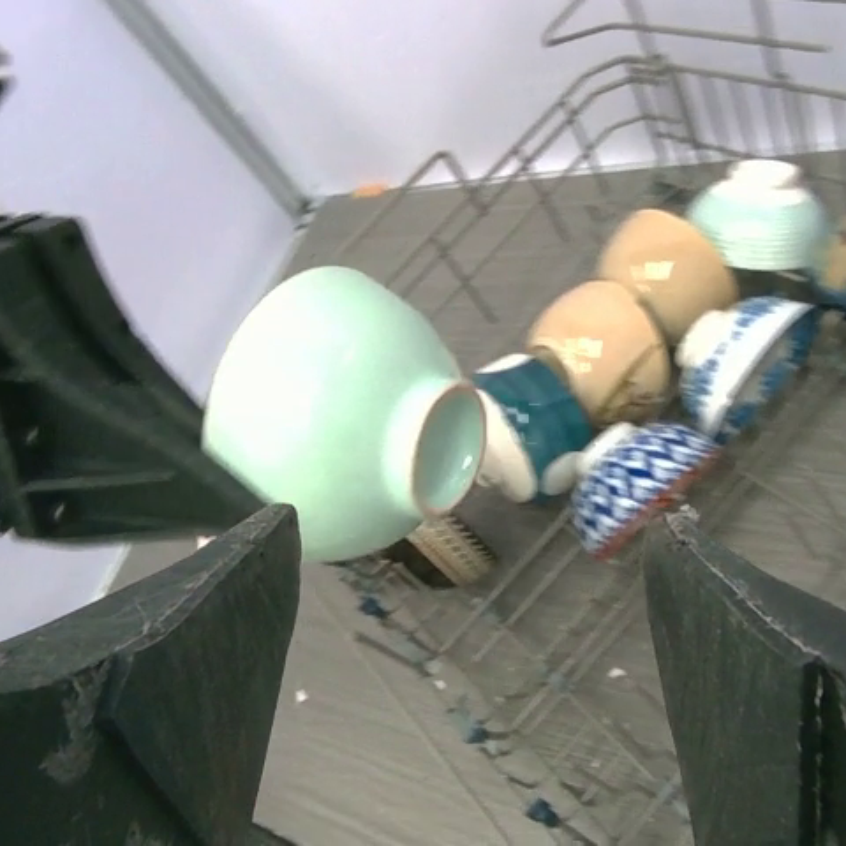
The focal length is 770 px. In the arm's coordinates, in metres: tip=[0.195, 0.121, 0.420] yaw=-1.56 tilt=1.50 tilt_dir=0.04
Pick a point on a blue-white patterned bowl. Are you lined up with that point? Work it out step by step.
Blue-white patterned bowl: pixel (645, 462)
Where the gripper would land, going straight down: (776, 822)
Gap right in the picture ~ -0.020 m
Gap up in the picture ~ 0.188 m
Picture right, in the arm's axes = (cos(yaw), sin(yaw)) = (cos(-1.56), sin(-1.56)) = (0.011, -1.000)
Picture up, in the arm's axes = (-sin(yaw), cos(yaw)) = (1.000, 0.011)
Move = gap right * picture right + gap up * picture up = -0.020 * (0.011, -1.000) + 0.188 * (1.000, 0.011) = (0.188, 0.022) m
Goal = tip + move = (0.195, 0.121) + (0.188, 0.022) = (0.383, 0.143) m
Length of the move = sqrt(0.188**2 + 0.022**2) = 0.189 m
Lined up (within 0.02 m)? 0.189 >= 0.02, so no
